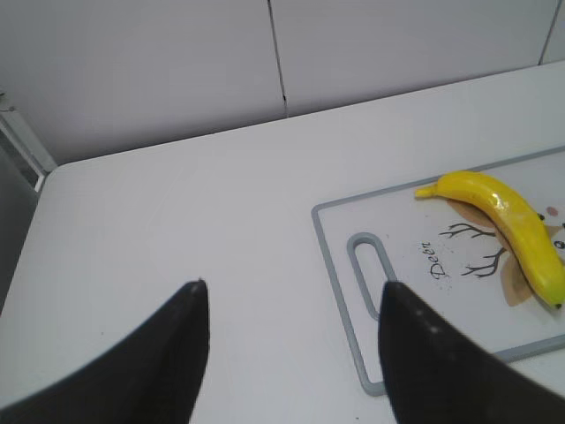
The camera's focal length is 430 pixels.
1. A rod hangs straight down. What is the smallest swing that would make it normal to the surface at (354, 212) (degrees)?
approximately 0°
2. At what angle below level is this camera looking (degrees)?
approximately 50°
